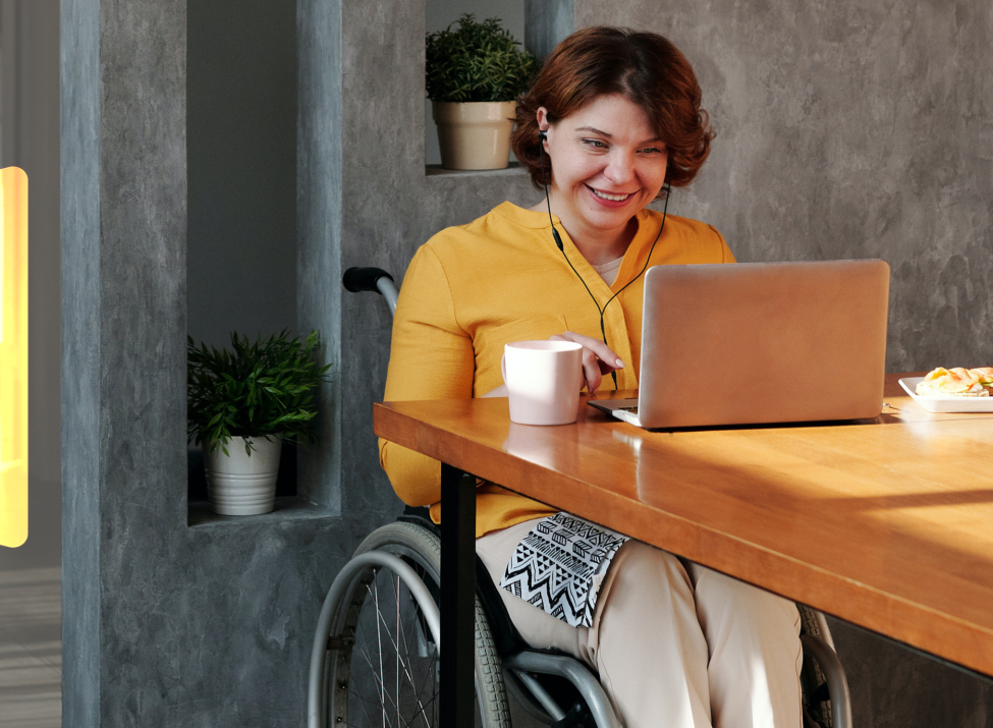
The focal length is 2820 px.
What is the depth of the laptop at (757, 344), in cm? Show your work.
Opposite edges: (589, 402), (883, 393)
True size ≈ 35.4 cm
Size in the image = √((883 − 589)² + (402 − 393)²) = 294 px
Depth = focal length × true size ÷ size in the image = 2820 × 35.4 ÷ 294 = 339.6 cm
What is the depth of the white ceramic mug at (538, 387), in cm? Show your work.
Opposite edges: (543, 340), (543, 424)
True size ≈ 10.2 cm
Size in the image = 424 − 340 = 84 px
Depth = focal length × true size ÷ size in the image = 2820 × 10.2 ÷ 84 = 342.4 cm
